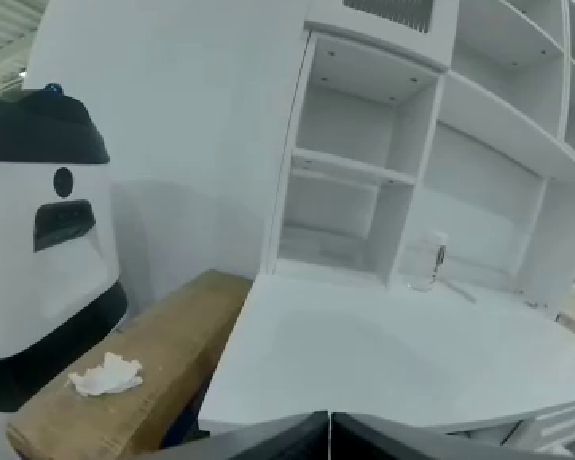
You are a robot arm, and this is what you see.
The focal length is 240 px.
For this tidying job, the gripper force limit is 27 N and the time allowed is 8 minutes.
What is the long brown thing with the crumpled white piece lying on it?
It looks like a cardboard box.
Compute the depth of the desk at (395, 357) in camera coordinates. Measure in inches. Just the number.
10
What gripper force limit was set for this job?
The gripper force limit is 27 N.
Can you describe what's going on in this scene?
A white desk with built-in shelving stands against a pale wall, and its shelves look empty. To the left, a brown cardboard box has a crumpled white piece of something on top, next to a white and black machine. The dark tips of a gripper show at the bottom edge.
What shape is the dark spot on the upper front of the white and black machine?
Oval
